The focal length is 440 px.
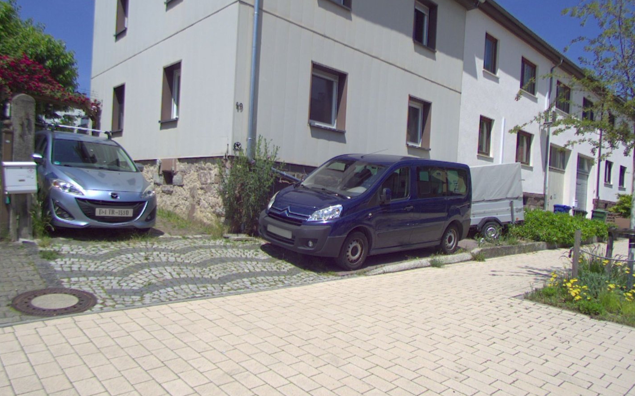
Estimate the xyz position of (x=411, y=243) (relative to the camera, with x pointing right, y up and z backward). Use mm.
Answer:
(1732, -811, -8335)

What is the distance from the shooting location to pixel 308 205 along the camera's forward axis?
23.5 ft

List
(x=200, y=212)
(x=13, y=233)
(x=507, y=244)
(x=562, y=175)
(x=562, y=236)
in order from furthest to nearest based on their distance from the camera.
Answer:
(x=562, y=175)
(x=562, y=236)
(x=507, y=244)
(x=200, y=212)
(x=13, y=233)

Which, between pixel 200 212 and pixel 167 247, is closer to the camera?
pixel 167 247

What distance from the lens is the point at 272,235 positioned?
745 centimetres

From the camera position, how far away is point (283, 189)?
818cm

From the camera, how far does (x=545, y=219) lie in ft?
45.3

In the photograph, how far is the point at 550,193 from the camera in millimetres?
20478

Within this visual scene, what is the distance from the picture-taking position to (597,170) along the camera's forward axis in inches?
998

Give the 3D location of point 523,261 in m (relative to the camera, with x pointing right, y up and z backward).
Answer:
(4.30, -1.29, -9.55)

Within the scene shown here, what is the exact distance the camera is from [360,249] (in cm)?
737

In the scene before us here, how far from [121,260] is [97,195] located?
4.09 ft

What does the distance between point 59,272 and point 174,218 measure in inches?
171

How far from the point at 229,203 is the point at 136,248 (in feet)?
7.23

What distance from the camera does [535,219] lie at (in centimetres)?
1377

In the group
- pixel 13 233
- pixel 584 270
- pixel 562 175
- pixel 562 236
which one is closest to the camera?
pixel 13 233

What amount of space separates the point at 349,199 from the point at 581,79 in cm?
380

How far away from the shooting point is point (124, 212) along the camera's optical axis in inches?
269

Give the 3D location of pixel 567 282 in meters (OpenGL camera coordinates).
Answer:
(3.65, -1.19, -6.71)

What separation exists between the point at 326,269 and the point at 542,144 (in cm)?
1598

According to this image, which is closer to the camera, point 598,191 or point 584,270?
point 584,270

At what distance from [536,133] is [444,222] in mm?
12574

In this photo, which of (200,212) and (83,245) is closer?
(83,245)
